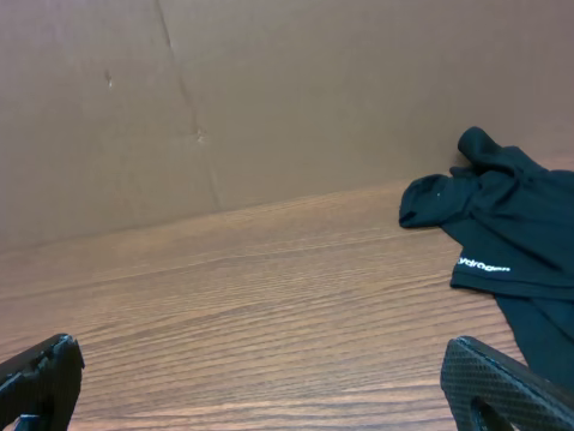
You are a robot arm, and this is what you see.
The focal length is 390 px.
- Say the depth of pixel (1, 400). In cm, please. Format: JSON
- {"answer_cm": 6}
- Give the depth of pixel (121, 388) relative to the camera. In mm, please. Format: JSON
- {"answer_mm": 337}
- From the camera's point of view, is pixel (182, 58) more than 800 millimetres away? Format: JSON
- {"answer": false}
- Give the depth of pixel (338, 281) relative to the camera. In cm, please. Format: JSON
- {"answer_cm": 42}
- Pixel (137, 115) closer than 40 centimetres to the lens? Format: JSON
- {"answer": false}
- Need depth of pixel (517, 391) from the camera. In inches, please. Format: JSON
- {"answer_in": 3}
